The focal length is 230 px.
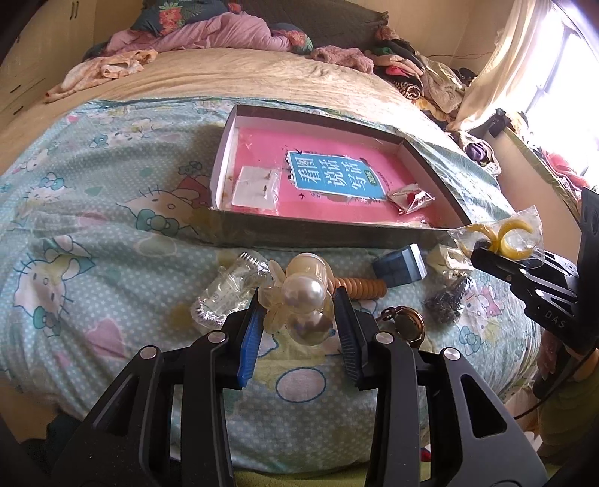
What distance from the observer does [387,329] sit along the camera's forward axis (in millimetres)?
174

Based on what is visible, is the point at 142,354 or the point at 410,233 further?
the point at 410,233

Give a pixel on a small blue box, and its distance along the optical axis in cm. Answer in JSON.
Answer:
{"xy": [401, 266], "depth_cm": 17.8}

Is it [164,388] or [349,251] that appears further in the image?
[349,251]

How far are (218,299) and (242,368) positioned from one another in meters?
0.080

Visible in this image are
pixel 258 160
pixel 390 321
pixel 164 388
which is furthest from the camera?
pixel 258 160

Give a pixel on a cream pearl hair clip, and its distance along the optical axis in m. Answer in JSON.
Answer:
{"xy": [303, 292], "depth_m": 0.105}

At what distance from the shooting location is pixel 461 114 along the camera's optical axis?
4.060 ft

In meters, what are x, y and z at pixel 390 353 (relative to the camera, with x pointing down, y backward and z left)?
(0.039, -0.067, -0.031)

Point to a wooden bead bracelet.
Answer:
[363,289]

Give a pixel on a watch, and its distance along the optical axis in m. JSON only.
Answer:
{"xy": [406, 322], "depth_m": 0.167}

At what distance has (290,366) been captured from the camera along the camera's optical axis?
14.1cm

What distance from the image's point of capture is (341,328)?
3.85 inches

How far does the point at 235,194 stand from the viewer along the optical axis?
204mm

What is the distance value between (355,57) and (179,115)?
1.387 meters

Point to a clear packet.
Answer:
[228,292]

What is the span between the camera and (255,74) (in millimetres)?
565

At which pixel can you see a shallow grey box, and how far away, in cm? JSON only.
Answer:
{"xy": [337, 234], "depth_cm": 18.5}

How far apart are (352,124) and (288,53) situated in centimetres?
122.9

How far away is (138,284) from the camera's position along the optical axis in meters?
0.141

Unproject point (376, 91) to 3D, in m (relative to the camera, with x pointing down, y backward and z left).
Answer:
(-0.658, -0.835, -0.345)

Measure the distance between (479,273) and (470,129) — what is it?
174.6cm

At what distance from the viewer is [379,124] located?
47.4 centimetres
